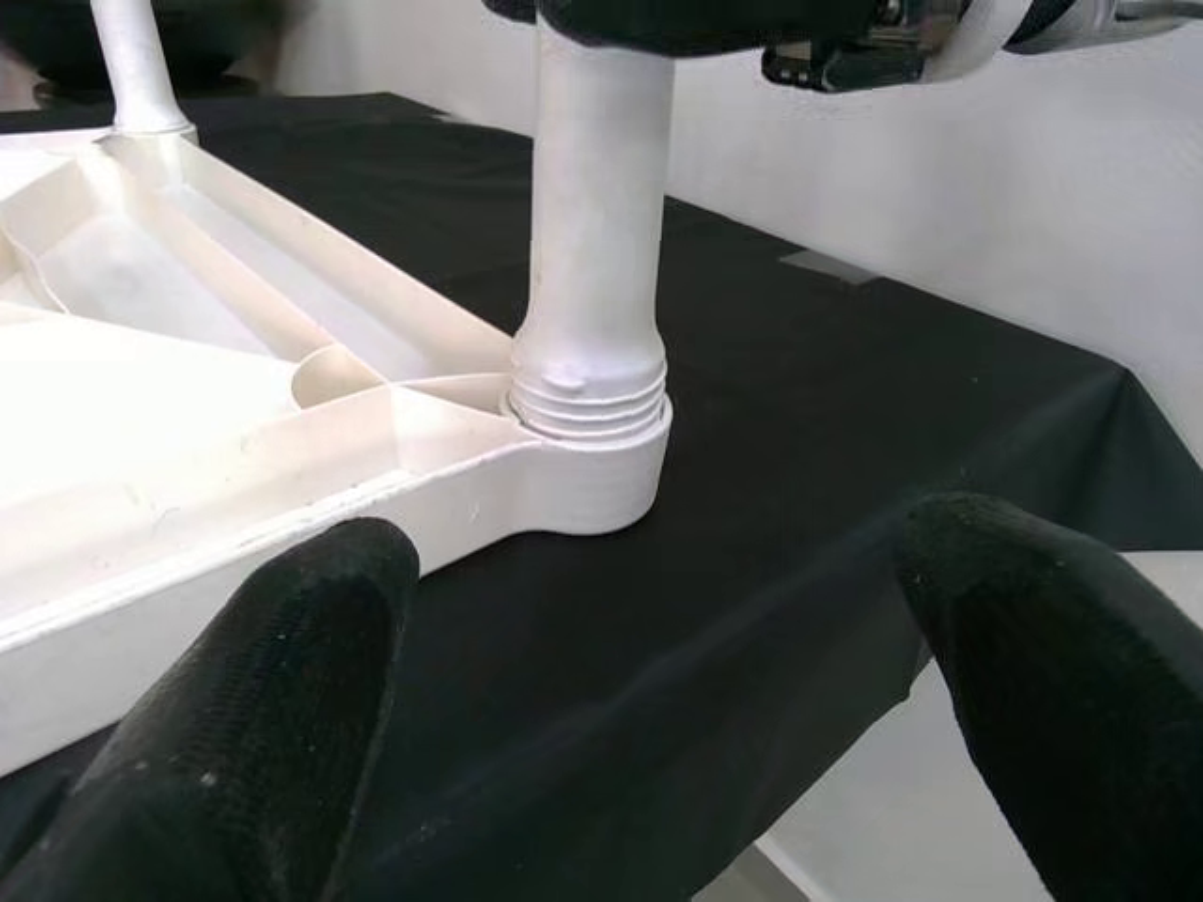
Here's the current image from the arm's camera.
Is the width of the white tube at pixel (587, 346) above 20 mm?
Yes

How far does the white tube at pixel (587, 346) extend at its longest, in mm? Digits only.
109

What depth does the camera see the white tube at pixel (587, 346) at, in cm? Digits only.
24.3

